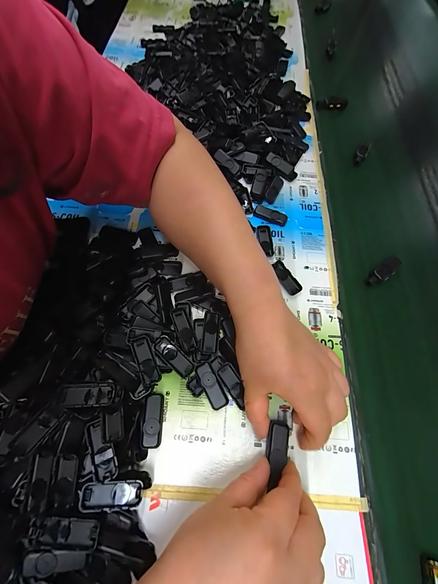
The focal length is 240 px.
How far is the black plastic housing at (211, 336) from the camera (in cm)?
26.0
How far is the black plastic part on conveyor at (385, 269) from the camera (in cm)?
30.8
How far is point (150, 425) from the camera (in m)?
0.226
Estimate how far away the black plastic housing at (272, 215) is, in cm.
32.8
